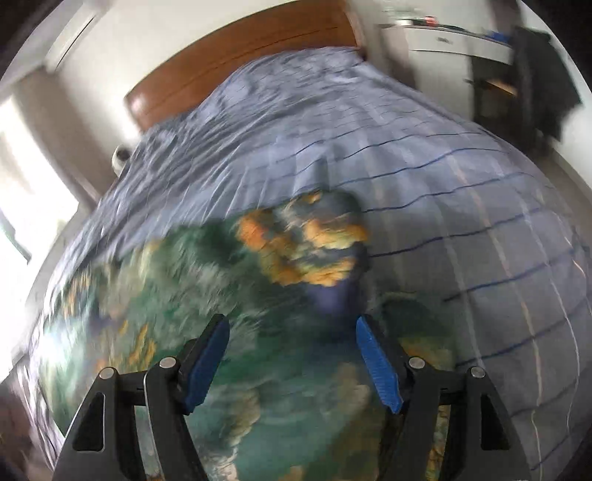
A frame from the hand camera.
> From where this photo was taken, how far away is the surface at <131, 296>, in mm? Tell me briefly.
Roughly 170 mm from the viewpoint.
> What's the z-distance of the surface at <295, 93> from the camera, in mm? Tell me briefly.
The camera is 703 mm from the surface at <295, 93>.
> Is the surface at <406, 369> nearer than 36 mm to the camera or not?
no
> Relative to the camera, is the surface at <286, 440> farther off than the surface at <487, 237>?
no
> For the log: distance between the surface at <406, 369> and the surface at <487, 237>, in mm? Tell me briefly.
roughly 131 mm
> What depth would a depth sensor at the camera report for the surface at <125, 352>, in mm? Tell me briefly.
Roughly 136 mm from the viewpoint.
